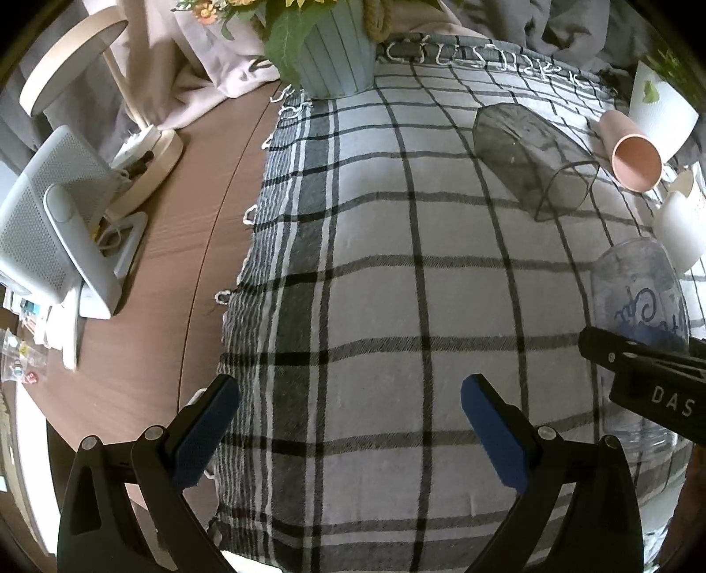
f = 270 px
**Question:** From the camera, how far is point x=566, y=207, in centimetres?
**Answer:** about 16.2 cm

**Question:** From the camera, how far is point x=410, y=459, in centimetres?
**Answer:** about 12.5 cm

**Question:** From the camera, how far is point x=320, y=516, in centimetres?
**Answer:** about 11.8 cm

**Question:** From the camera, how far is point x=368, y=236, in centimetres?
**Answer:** about 17.9 cm

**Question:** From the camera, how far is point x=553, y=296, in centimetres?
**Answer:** about 14.1 cm

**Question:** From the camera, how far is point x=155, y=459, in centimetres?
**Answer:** about 5.1 cm

